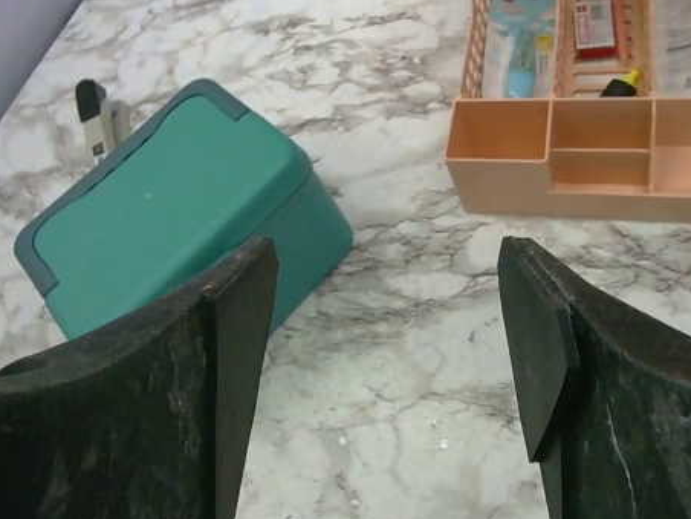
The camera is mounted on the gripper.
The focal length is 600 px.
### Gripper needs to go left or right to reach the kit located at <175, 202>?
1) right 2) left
2

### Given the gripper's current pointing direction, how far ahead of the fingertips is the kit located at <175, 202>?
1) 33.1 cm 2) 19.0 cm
2

